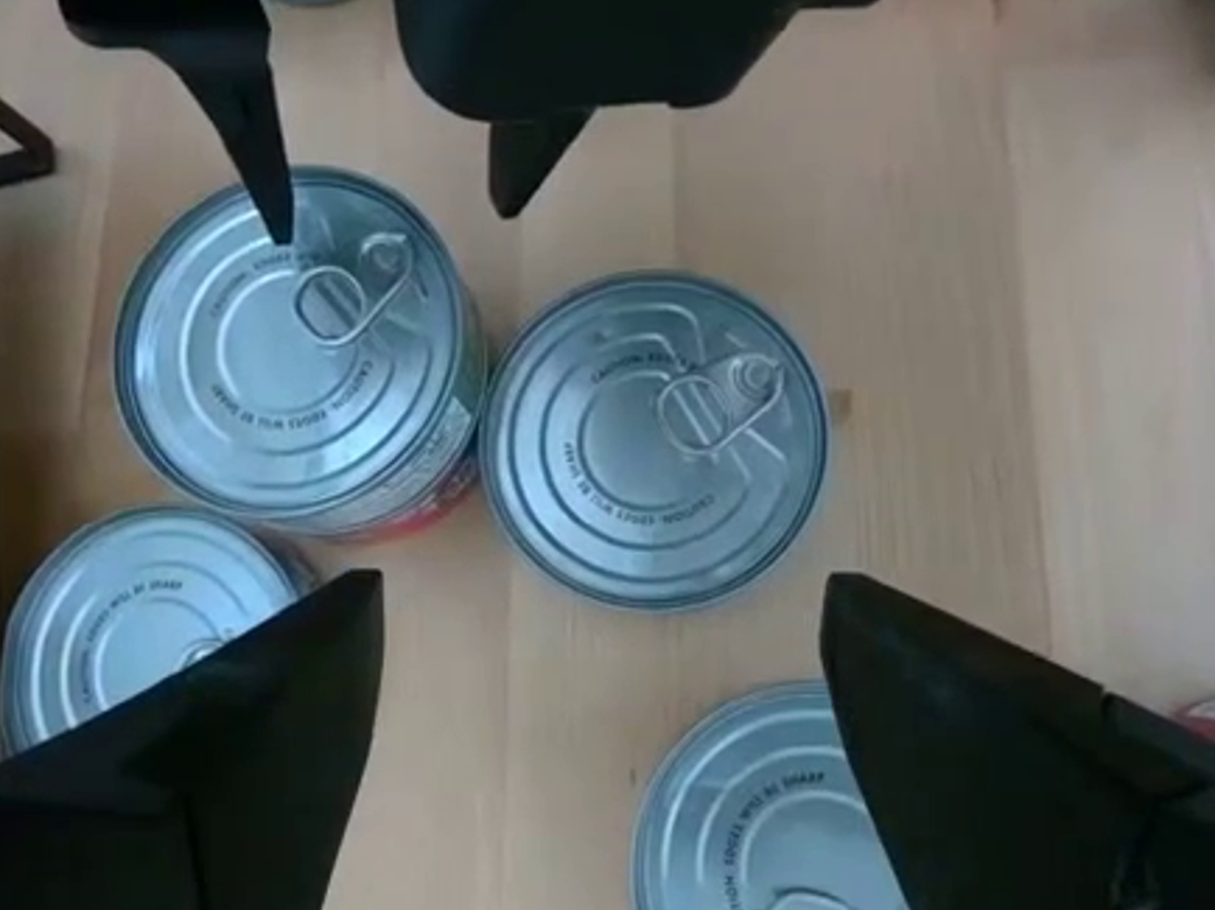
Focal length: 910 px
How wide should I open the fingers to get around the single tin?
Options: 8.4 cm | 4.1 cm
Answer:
8.4 cm
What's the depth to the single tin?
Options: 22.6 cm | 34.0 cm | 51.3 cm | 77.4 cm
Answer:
22.6 cm
